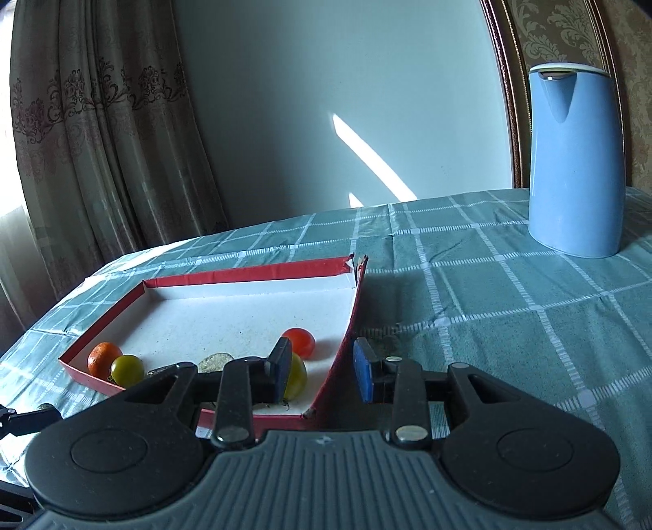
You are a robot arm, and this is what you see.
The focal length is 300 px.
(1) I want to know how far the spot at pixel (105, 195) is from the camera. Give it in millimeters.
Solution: 817 mm
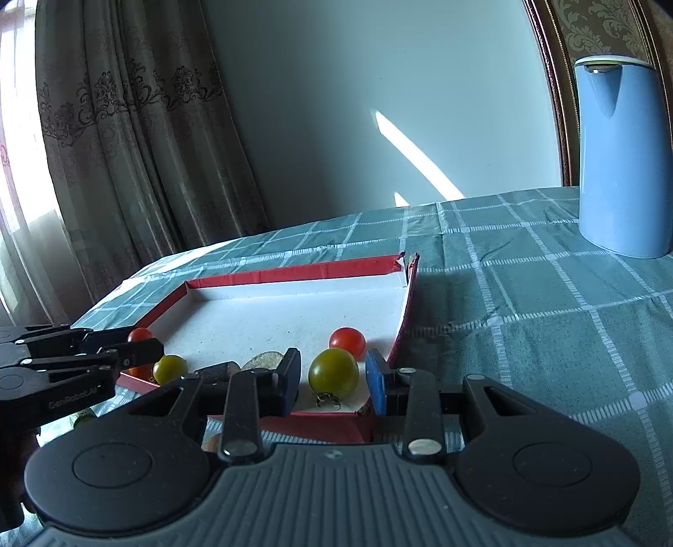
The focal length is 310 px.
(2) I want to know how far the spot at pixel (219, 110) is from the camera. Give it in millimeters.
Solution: 1184 mm
